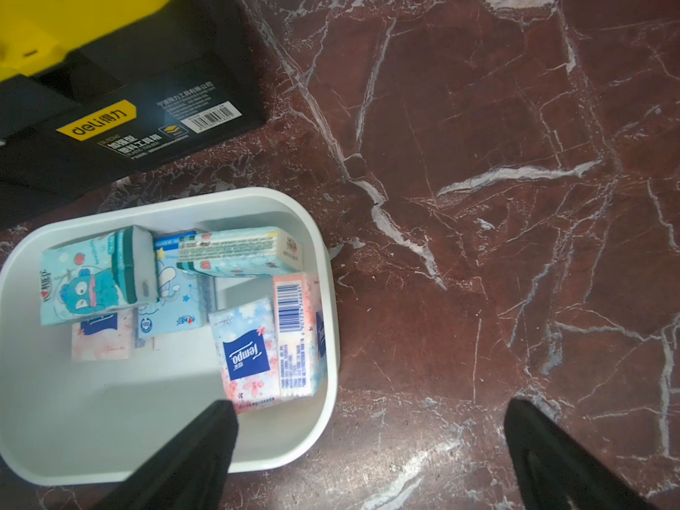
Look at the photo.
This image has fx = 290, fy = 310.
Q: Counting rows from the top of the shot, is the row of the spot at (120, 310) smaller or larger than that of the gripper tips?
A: Smaller.
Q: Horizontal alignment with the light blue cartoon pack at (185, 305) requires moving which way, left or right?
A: Left.
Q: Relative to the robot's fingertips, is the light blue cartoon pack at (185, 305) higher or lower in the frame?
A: Higher.
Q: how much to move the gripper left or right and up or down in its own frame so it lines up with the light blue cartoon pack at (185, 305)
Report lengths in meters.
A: 0.147 meters to the left; 0.049 meters down.
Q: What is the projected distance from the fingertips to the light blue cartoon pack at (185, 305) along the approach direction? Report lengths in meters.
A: About 0.121 meters.
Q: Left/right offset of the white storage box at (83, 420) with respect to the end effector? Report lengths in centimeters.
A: 23.6 centimeters to the left.
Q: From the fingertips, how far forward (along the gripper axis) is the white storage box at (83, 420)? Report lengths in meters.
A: About 0.087 meters.
